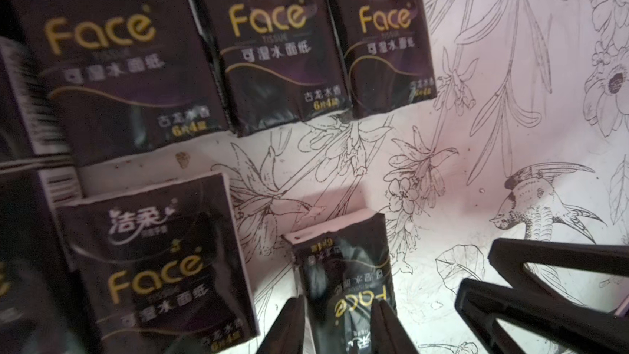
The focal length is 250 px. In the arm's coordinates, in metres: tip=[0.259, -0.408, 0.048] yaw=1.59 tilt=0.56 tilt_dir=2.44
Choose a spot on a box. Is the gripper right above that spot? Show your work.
Box: pixel (102, 7)
Spot straight below the gripper: (330, 300)
Error right in the image ≈ -0.069 m
Error up in the image ≈ 0.096 m
Image right, in the arm's axes = (cos(yaw), sin(yaw)) = (cos(1.59), sin(1.59)) = (-0.019, 1.000)
Image up, in the arm's axes = (-sin(yaw), cos(yaw)) = (-1.000, -0.019)
Move = error right · image right + error up · image up = -0.069 · (-0.019, 1.000) + 0.096 · (-1.000, -0.019) = (-0.095, -0.071) m
Target = tip + move = (0.259, -0.408) + (-0.095, -0.071) = (0.164, -0.479) m
Distance to move = √((-0.095)² + (-0.071)²) = 0.119 m
Lined up (within 0.02 m)? 0.119 ≥ 0.02, so no
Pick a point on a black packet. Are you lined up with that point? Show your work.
Black packet: pixel (154, 244)
Spot straight below the gripper: (330, 300)
Error right in the image ≈ -0.060 m
Error up in the image ≈ 0.030 m
Image right, in the arm's axes = (cos(yaw), sin(yaw)) = (cos(1.59), sin(1.59)) = (-0.019, 1.000)
Image up, in the arm's axes = (-sin(yaw), cos(yaw)) = (-1.000, -0.019)
Move = error right · image right + error up · image up = -0.060 · (-0.019, 1.000) + 0.030 · (-1.000, -0.019) = (-0.029, -0.061) m
Target = tip + move = (0.259, -0.408) + (-0.029, -0.061) = (0.230, -0.469) m
Distance to move = √((-0.029)² + (-0.061)²) = 0.068 m
Lined up (within 0.02 m)? 0.068 ≥ 0.02, so no
